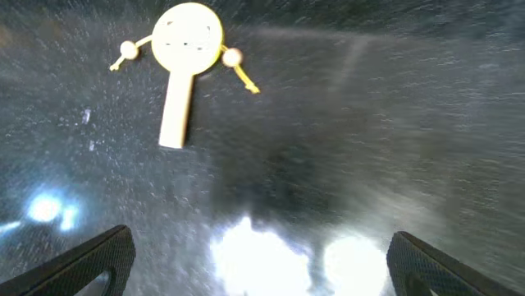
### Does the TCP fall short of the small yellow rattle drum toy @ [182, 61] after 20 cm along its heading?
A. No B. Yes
A. No

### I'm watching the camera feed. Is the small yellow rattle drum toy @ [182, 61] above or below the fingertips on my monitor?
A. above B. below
A. above

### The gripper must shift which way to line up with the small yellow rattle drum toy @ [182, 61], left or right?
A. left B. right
A. left

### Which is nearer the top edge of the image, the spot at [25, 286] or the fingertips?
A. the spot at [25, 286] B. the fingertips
B. the fingertips

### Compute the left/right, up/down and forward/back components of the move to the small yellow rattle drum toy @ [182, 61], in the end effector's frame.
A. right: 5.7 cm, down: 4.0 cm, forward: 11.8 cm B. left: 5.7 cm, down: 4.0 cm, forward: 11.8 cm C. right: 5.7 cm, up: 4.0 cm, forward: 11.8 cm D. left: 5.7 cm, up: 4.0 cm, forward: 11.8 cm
D. left: 5.7 cm, up: 4.0 cm, forward: 11.8 cm

